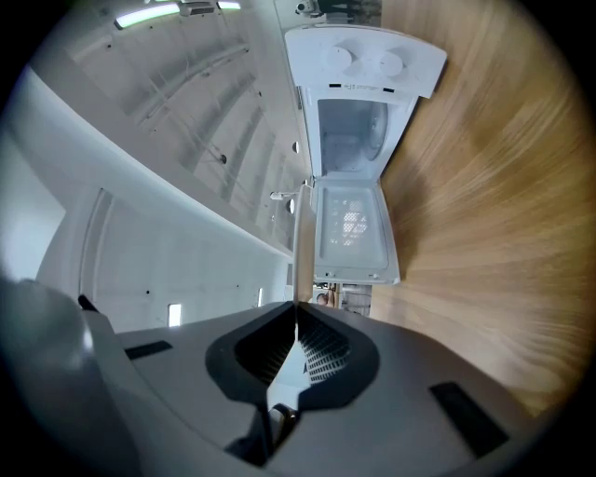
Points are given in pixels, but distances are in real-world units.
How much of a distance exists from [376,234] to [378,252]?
2.14 inches

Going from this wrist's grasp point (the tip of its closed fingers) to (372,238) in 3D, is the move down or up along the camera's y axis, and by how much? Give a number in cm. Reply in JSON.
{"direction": "up", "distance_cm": 4.3}

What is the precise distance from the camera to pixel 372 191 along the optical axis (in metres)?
0.44

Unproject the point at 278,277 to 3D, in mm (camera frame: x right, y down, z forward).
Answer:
(-841, 1700, 5530)

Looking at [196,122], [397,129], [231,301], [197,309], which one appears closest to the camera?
[397,129]

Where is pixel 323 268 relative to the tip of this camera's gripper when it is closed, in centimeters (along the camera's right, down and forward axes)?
(6.6, 3.0, 23.3)

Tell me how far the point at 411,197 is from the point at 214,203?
1674mm

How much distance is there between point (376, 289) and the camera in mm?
460

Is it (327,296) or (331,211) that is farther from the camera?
(327,296)

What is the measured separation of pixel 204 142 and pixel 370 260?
3.73 metres

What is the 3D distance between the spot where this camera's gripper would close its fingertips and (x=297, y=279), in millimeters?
19

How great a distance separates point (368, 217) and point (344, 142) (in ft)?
1.20

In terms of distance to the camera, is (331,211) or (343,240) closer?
(343,240)

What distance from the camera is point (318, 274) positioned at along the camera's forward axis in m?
0.34

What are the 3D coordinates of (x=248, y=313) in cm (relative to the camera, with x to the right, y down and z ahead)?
(-3.3, 5.0, 8.1)

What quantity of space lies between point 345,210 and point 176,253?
10.153 feet

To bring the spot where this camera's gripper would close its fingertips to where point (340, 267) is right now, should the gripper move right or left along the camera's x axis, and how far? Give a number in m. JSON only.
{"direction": "right", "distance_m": 0.107}

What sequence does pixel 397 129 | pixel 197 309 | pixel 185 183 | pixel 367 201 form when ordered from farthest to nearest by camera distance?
pixel 197 309 > pixel 185 183 > pixel 367 201 > pixel 397 129

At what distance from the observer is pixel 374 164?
39.5 centimetres

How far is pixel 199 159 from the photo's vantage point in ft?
7.99

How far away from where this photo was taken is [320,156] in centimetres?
38.7

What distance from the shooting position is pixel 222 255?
355.5cm

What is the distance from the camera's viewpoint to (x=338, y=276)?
0.33 m

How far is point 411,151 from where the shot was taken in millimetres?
255

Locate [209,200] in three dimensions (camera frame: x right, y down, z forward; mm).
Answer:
(-955, -367, 1331)

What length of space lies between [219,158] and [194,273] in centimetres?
247.2

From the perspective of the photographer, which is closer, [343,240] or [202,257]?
[343,240]
